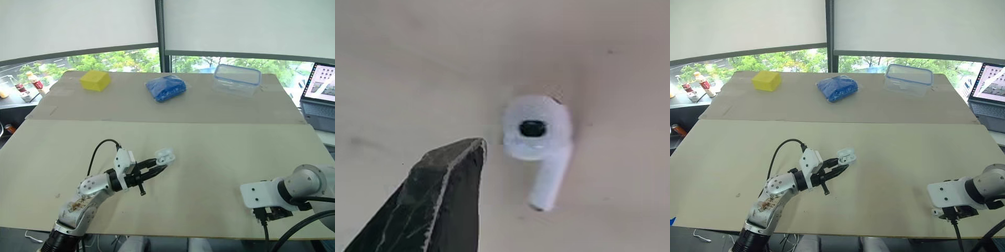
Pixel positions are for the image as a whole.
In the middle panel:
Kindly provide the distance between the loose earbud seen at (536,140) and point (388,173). 3.7 cm
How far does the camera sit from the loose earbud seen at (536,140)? 11.3 cm
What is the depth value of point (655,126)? 10.8 cm
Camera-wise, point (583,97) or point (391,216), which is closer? Point (391,216)
